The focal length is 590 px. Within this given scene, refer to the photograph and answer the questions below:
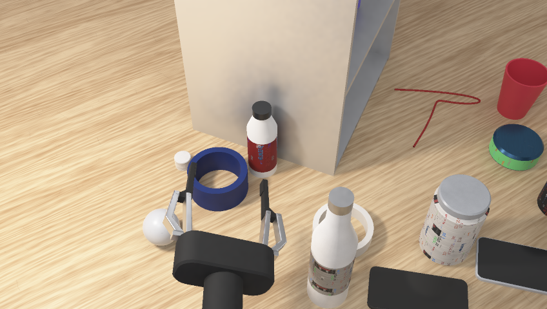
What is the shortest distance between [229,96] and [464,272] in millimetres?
458

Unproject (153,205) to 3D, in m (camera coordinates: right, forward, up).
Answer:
(-0.197, 0.969, -0.084)

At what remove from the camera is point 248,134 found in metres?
0.941

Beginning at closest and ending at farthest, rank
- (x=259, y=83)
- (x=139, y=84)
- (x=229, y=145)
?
(x=259, y=83) → (x=229, y=145) → (x=139, y=84)

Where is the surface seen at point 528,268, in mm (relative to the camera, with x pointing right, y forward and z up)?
(382, 887, -171)

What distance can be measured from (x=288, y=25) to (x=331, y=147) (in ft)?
0.766

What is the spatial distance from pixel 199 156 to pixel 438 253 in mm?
405

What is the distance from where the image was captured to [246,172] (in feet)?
3.130

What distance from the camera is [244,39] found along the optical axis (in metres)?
0.866

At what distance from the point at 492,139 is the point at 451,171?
0.093m

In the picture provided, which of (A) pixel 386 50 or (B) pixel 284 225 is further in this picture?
(A) pixel 386 50

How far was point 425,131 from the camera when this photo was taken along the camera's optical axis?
1.078 meters

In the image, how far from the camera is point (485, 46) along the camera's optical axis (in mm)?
1235

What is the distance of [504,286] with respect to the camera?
0.876m

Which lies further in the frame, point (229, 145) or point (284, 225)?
point (229, 145)

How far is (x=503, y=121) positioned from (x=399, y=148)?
0.211 meters

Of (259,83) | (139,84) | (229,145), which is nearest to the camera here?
(259,83)

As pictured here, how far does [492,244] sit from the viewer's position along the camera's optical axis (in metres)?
0.915

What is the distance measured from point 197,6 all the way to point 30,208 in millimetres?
430

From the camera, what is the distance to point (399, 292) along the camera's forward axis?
0.861m

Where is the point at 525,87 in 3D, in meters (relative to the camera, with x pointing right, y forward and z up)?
(0.435, 1.025, 0.115)

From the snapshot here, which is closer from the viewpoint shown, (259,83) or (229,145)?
(259,83)

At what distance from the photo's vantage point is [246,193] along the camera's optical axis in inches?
38.53
